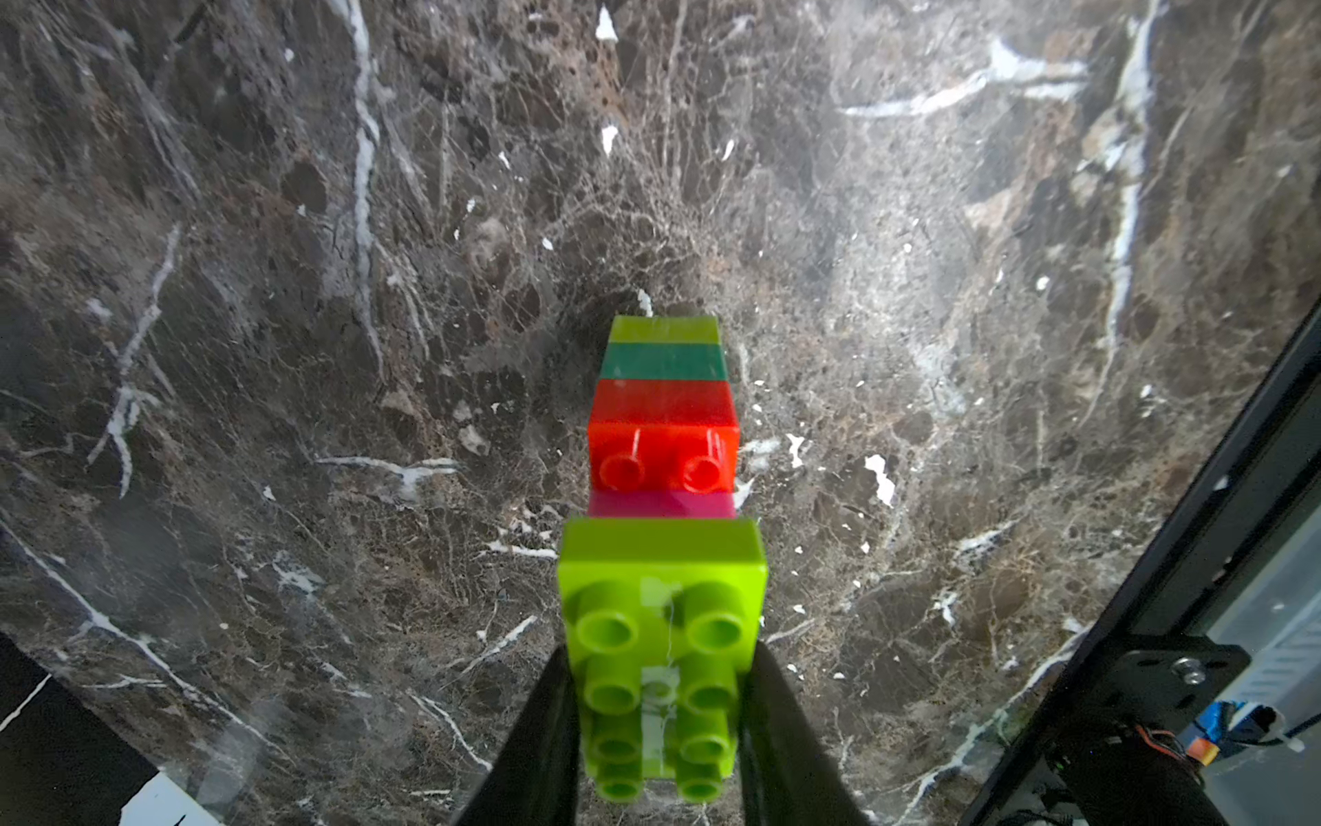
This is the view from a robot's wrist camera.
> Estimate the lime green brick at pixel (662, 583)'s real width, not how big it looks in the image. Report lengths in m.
Roughly 0.030 meters
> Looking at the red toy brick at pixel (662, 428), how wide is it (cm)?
Roughly 3.1 centimeters
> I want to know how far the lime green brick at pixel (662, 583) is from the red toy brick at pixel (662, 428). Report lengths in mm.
Roughly 32 millimeters
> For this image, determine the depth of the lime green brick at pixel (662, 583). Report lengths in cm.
Roughly 7.2 centimeters
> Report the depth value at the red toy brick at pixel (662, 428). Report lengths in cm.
Roughly 9.6 centimeters
